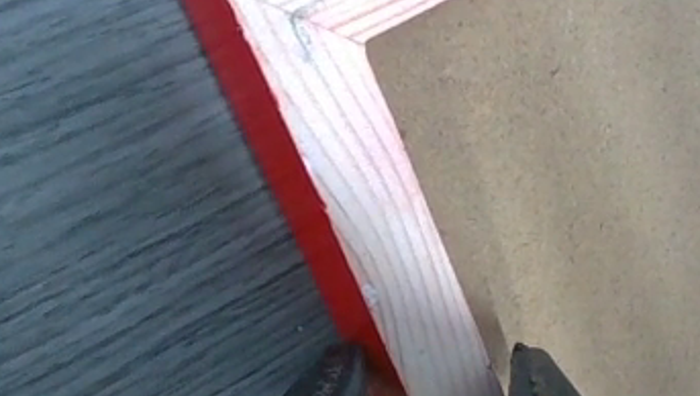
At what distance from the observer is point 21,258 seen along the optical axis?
0.13m

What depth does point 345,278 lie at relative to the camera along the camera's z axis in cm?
13.8

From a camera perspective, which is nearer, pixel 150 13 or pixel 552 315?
pixel 150 13

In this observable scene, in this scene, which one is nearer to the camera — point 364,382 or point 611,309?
point 364,382

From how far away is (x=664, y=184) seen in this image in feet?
0.54

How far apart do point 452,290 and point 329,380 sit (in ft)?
0.10

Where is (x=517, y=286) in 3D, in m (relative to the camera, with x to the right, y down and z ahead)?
(0.030, 0.016, 0.153)

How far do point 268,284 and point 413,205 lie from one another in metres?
0.03

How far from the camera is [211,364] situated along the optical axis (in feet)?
0.46

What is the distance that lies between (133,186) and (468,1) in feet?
0.19

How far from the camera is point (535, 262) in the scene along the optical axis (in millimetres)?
154

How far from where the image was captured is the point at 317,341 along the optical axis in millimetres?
147

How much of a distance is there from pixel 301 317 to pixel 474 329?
29 millimetres

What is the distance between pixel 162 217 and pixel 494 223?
54mm

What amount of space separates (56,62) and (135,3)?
1.4cm

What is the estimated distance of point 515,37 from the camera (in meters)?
0.14

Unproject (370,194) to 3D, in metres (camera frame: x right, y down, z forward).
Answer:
(0.003, 0.000, 0.134)

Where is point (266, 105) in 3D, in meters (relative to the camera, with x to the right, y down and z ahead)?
(-0.011, -0.013, 0.128)

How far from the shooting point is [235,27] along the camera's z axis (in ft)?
0.41

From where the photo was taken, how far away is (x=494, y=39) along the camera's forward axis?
14.2 cm
